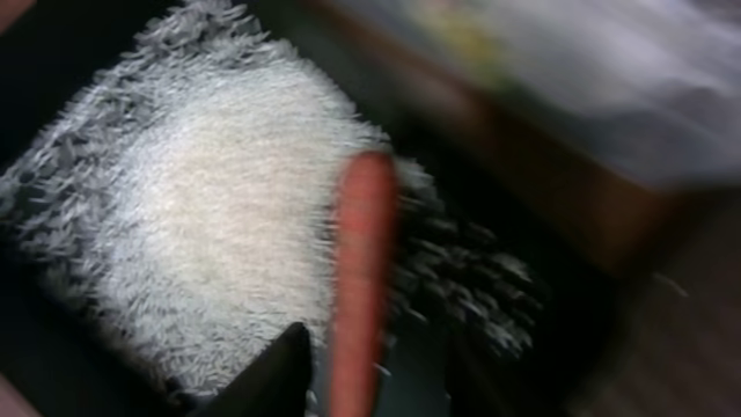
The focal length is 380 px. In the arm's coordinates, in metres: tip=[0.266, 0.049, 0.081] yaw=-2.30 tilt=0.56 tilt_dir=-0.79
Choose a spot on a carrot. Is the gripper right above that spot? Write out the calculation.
Carrot: at (366, 212)
Spot straight below the gripper: (364, 304)
Error right in the image ≈ 0.000 m
Error up in the image ≈ 0.039 m
Image right, in the arm's axes = (cos(yaw), sin(yaw)) = (cos(-2.30), sin(-2.30)) = (-0.666, -0.746)
Image up, in the arm's axes = (-sin(yaw), cos(yaw)) = (0.746, -0.666)
Move = error right × image right + error up × image up = 0.000 × (-0.666, -0.746) + 0.039 × (0.746, -0.666) = (0.029, -0.026) m
Target = tip + move = (0.266, 0.049) + (0.029, -0.026) = (0.295, 0.023) m
Distance to move = √(0.029² + (-0.026)²) = 0.039 m
Lined up (within 0.02 m)? 0.039 ≥ 0.02, so no
